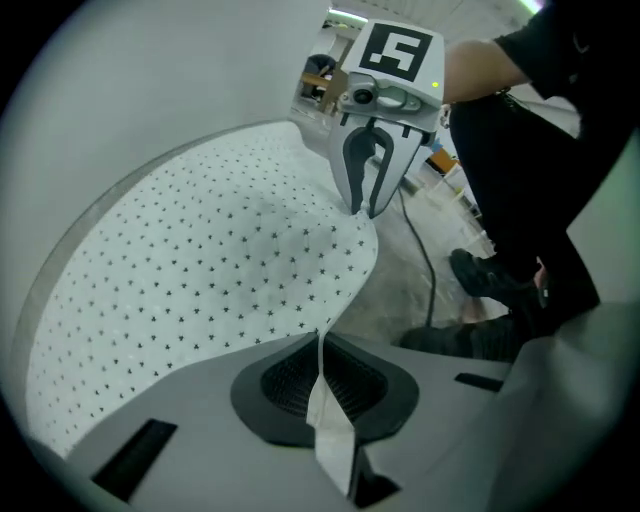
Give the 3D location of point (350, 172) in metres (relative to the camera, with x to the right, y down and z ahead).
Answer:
(0.038, -0.102, 0.164)

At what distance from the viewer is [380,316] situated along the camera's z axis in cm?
18.3

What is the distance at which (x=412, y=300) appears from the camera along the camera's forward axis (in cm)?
21.1

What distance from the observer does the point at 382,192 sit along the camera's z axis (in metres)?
0.15

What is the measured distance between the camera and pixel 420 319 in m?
0.20

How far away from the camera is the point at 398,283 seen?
0.22 m

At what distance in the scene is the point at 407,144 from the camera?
0.12m

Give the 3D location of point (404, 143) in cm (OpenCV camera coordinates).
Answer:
(8.6, -11.6, 11.9)

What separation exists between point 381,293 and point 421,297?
84mm

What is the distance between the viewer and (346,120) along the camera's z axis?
12.9cm

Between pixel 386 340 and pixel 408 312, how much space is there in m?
0.06

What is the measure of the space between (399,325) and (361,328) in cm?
6.3

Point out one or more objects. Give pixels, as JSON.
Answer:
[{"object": "mat", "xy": [200, 291]}]

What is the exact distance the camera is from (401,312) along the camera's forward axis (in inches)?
7.68
